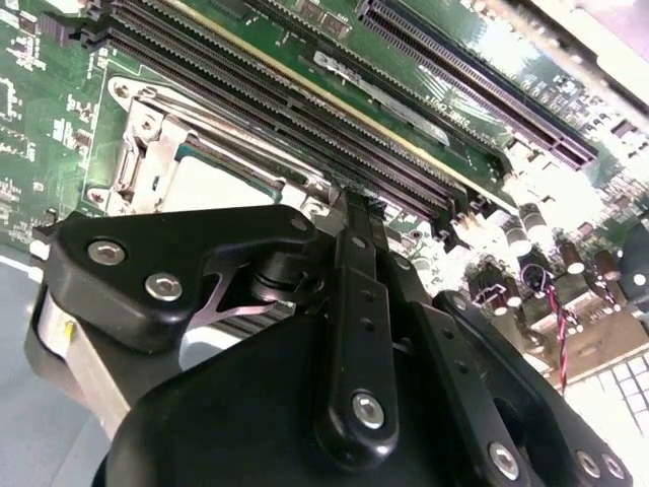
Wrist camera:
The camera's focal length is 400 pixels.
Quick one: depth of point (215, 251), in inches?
about 3.5 in
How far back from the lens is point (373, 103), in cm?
about 11.2 cm
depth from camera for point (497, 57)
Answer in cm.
about 12.1 cm
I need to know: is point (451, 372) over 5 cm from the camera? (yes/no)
yes
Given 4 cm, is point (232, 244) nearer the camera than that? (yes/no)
no
